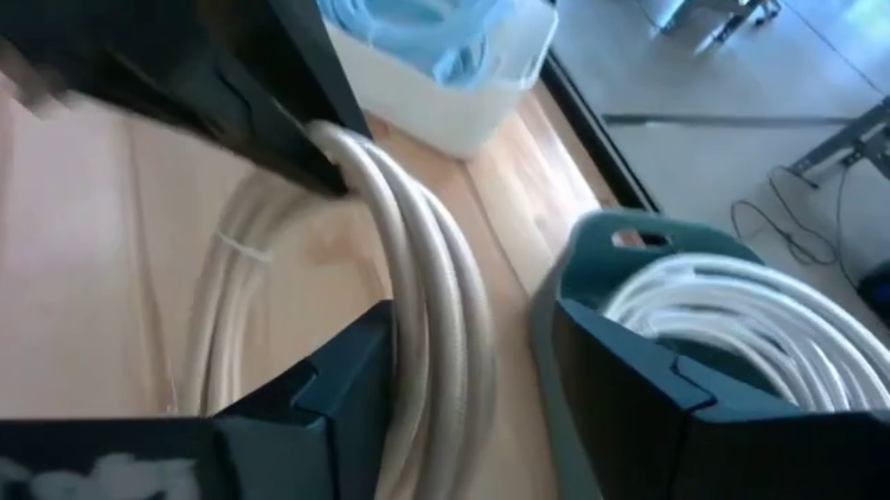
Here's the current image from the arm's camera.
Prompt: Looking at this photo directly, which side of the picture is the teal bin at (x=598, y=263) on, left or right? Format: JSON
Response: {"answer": "right"}

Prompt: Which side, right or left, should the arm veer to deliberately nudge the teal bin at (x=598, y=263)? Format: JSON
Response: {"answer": "right"}

